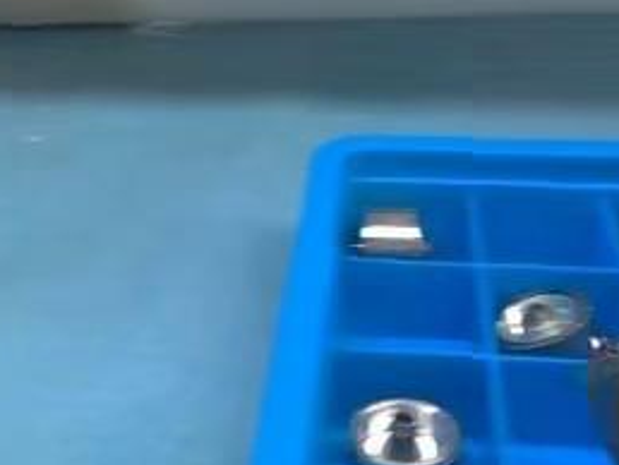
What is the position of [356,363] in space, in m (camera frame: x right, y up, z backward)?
(0.015, -0.042, -0.304)

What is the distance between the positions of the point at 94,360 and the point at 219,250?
96 millimetres

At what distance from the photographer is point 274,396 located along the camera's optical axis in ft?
0.841

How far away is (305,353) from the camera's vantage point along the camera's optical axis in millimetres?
274

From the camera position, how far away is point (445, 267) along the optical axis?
34.8 centimetres

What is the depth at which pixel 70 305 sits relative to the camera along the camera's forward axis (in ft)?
1.262

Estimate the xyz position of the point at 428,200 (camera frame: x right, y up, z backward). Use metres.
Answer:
(0.047, 0.012, -0.391)

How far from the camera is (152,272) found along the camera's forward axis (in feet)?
1.339

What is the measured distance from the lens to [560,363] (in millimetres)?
301

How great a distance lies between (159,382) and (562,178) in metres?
0.178

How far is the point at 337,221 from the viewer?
1.142 ft

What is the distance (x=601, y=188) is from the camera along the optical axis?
38.6 centimetres

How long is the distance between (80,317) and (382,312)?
0.122 metres

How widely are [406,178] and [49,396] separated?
0.169 m

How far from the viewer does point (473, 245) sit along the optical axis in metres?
0.371

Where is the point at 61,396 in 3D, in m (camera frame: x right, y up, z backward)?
(-0.090, -0.060, -0.330)
